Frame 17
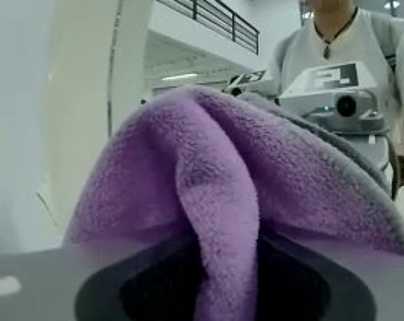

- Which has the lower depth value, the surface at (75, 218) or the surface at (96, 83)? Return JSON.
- {"answer": "surface at (75, 218)"}
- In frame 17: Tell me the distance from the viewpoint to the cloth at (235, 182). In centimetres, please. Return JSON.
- {"answer_cm": 8.8}
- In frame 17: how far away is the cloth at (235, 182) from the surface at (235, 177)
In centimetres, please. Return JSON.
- {"answer_cm": 0.2}
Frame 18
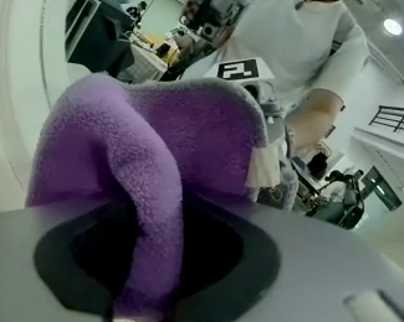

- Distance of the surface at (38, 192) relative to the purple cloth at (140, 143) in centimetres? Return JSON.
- {"answer_cm": 7.0}
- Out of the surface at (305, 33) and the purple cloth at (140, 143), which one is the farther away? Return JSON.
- {"answer": "surface at (305, 33)"}
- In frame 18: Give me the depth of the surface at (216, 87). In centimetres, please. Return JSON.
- {"answer_cm": 9.3}
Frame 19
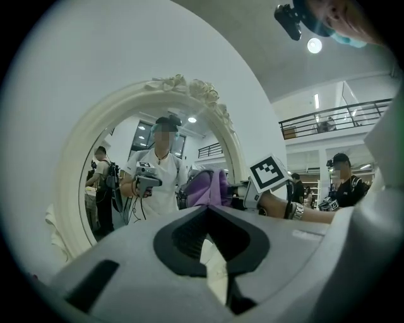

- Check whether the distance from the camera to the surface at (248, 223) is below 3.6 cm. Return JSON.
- {"answer": false}
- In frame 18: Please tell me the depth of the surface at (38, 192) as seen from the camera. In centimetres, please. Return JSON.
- {"answer_cm": 8.8}
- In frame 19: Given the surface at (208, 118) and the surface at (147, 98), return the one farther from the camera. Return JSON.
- {"answer": "surface at (208, 118)"}
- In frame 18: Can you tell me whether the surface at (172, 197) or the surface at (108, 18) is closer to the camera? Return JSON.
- {"answer": "surface at (172, 197)"}
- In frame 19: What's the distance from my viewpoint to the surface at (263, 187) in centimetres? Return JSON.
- {"answer_cm": 16.3}
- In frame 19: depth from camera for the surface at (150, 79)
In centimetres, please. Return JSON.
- {"answer_cm": 17.2}
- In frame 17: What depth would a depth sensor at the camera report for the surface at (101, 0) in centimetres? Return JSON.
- {"answer_cm": 13.8}
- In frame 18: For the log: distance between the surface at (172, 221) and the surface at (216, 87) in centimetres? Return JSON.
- {"answer_cm": 7.1}
